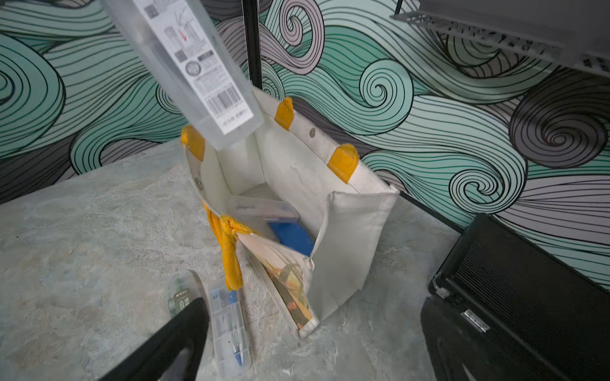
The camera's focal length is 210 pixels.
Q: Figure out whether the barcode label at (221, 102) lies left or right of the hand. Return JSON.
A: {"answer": "left"}
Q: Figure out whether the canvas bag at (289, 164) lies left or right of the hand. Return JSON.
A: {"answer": "left"}
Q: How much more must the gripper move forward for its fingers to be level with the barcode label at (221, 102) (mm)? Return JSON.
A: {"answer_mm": 88}
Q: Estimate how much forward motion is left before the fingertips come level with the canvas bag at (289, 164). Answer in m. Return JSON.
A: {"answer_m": 0.262}
